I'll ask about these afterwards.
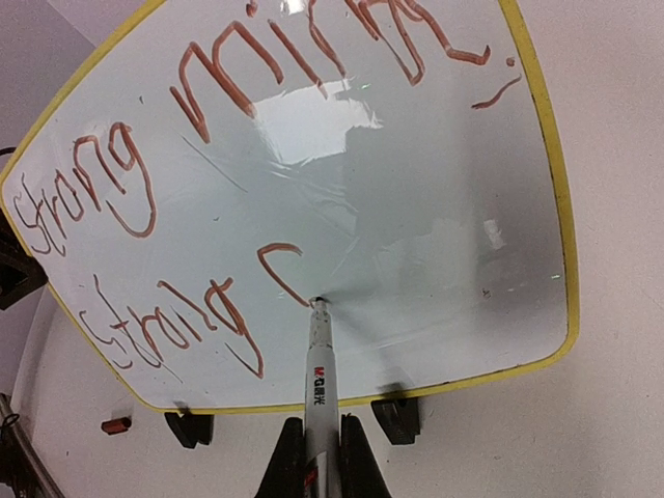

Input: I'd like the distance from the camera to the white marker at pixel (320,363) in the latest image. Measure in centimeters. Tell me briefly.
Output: 11.8 cm from the camera.
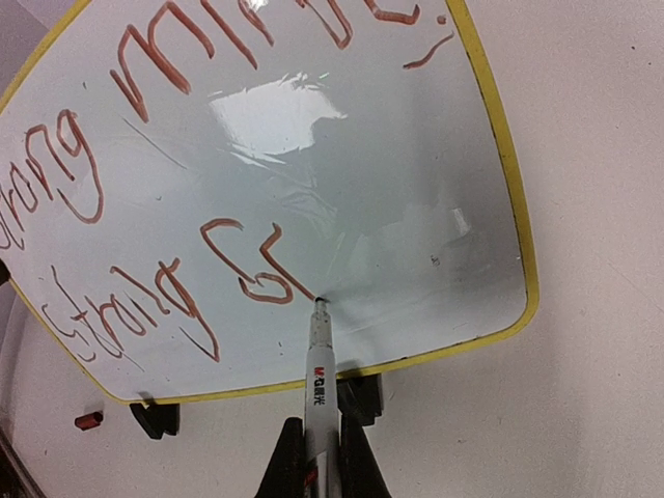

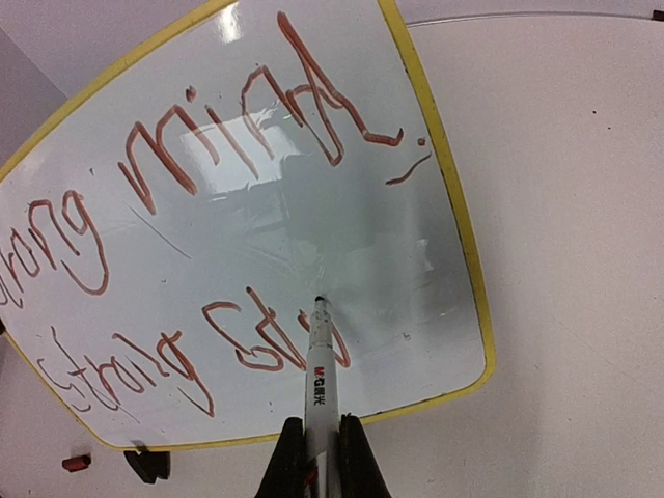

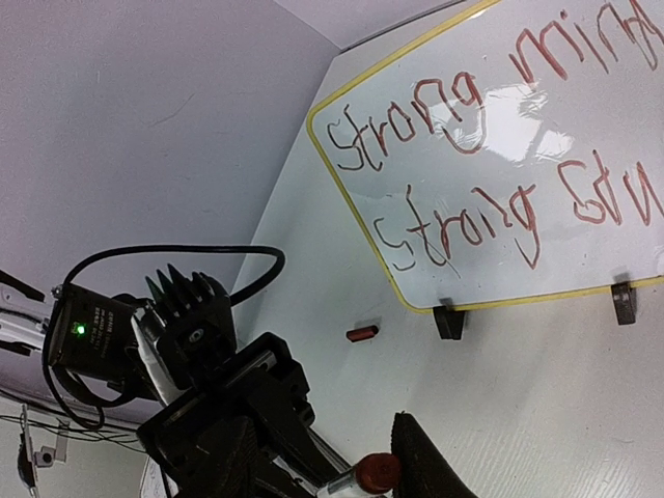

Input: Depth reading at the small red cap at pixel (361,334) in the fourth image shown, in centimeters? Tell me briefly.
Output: 40.2 cm or so.
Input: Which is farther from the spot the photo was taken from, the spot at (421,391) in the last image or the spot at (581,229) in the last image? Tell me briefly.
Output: That would be the spot at (421,391) in the last image.
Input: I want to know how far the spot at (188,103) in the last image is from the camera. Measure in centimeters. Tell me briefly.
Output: Somewhere near 68.4 cm.
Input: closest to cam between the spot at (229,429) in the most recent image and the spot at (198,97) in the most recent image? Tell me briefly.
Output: Looks like the spot at (229,429) in the most recent image.
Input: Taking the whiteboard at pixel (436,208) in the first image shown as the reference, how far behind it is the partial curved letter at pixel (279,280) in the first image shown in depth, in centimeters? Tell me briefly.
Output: The gap is 3.0 cm.
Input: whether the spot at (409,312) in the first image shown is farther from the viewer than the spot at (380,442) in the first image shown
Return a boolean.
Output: false
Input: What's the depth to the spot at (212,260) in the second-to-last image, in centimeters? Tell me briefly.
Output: Depth: 14.5 cm.
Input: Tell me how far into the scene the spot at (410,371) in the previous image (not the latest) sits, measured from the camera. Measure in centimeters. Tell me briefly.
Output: Roughly 16.5 cm from the viewpoint.
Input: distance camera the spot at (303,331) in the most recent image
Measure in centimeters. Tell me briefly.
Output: Roughly 50.5 cm.
